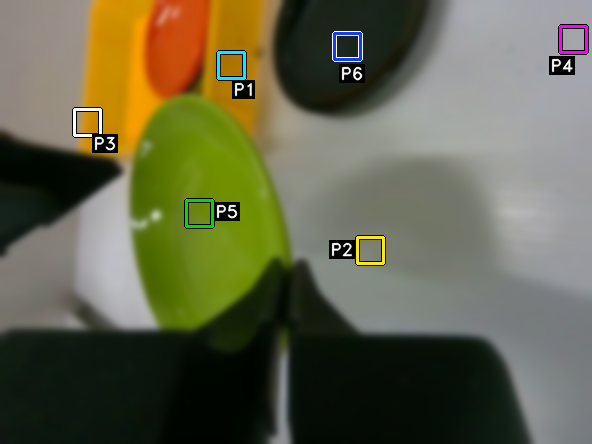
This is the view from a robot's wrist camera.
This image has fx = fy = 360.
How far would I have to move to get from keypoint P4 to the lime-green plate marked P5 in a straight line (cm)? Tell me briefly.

About 22.9 centimetres.

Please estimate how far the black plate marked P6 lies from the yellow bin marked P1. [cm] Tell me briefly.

Just about 11.4 centimetres.

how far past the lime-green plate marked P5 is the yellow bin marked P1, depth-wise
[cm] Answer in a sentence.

The yellow bin marked P1 is 13.4 centimetres farther back.

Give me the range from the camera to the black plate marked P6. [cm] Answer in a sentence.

Its depth is about 29.6 centimetres.

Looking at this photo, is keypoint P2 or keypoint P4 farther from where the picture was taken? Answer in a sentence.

Keypoint P2 is the farther one.

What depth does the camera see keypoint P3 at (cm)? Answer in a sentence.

Keypoint P3 sits about 56.8 centimetres away.

